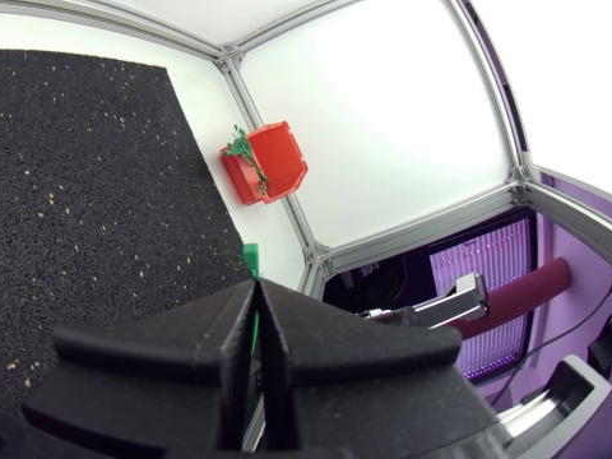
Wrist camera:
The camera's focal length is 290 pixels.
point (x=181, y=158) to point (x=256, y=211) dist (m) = 0.272
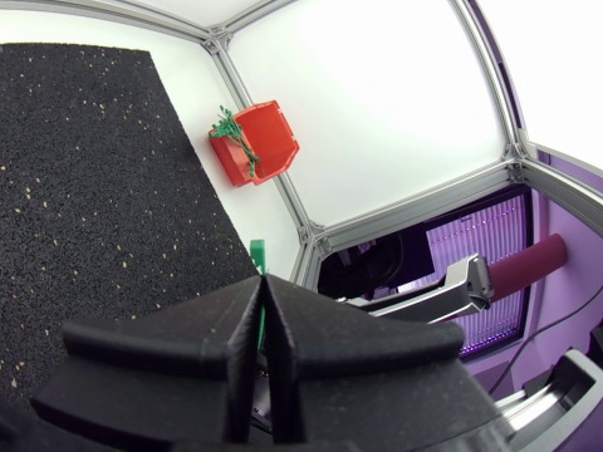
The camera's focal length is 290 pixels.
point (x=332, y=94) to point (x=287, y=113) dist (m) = 0.145
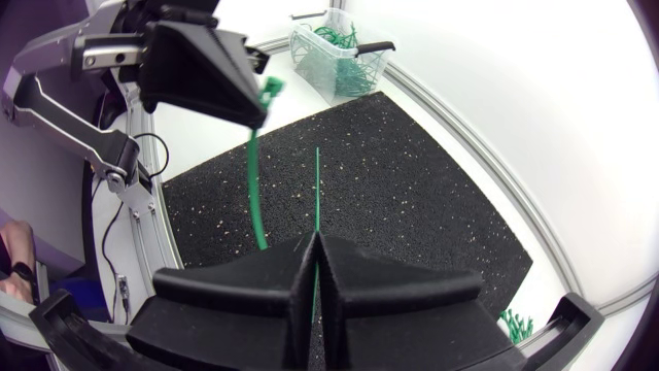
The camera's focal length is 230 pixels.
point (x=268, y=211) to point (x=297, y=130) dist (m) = 0.195
